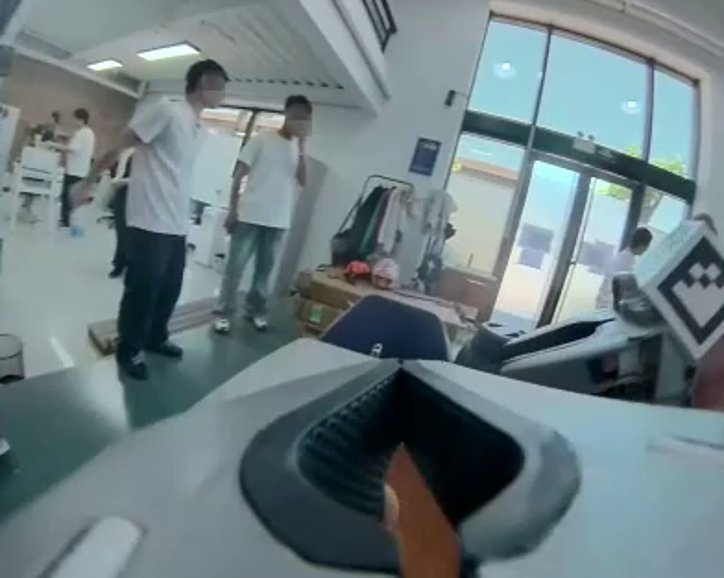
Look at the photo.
depth of the spot at pixel [425, 252] 3.01 metres.
depth of the spot at pixel [366, 189] 3.00 metres.
depth of the spot at pixel [394, 100] 2.92 metres.
depth of the spot at pixel [246, 45] 2.34 metres.
depth of the spot at pixel [325, 150] 3.34 metres.
depth of the spot at pixel [279, 102] 3.44 metres.
